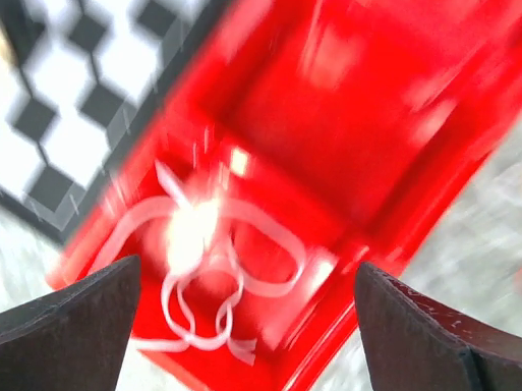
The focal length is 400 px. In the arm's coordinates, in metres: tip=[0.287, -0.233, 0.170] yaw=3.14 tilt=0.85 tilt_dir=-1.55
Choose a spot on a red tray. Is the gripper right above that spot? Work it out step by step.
Red tray: at (348, 99)
Where the gripper would land: (261, 238)
Gap right in the picture ≈ 0.065 m
Gap up in the picture ≈ 0.105 m
Picture right, in the arm's axes = (cos(yaw), sin(yaw)) = (cos(3.14), sin(3.14)) = (-1.000, 0.002)
Picture up, in the arm's axes = (-sin(yaw), cos(yaw)) = (-0.002, -1.000)
Move = gap right * picture right + gap up * picture up = 0.065 * (-1.000, 0.002) + 0.105 * (-0.002, -1.000) = (-0.065, -0.105) m
Target = tip + move = (0.287, -0.233) + (-0.065, -0.105) = (0.222, -0.338) m
Distance to move = sqrt((-0.065)^2 + (-0.105)^2) = 0.123 m
Lined up (within 0.02 m)? 0.123 >= 0.02, so no
